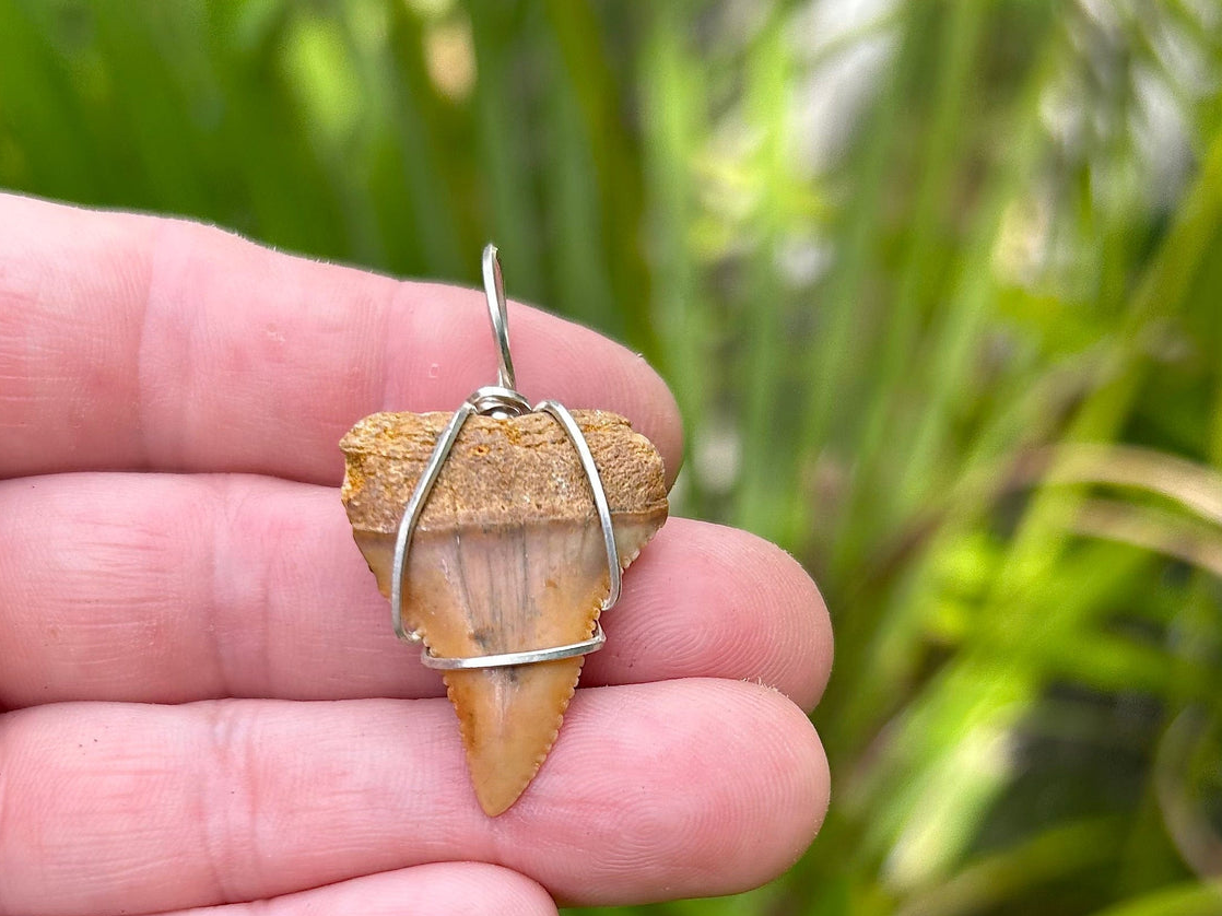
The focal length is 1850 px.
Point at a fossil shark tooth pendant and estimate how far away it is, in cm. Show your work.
Position in the image: (501, 549)
Endpoints: (492, 247), (508, 805)
Size in the image = sqrt((508 - 492)^2 + (805 - 247)^2) = 558 px
True size: about 4.8 cm
Depth = focal length * true size / size in the image = 1850 * 4.8 / 558 = 15.9 cm
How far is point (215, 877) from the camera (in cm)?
16.1
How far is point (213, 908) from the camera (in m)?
0.160
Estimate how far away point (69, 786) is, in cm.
16.1
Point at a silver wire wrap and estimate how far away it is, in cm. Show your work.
Position in the image: (446, 439)
Endpoints: (496, 251), (501, 667)
Size in the image = sqrt((501 - 496)^2 + (667 - 251)^2) = 416 px
True size: about 3.6 cm
Depth = focal length * true size / size in the image = 1850 * 3.6 / 416 = 16.0 cm
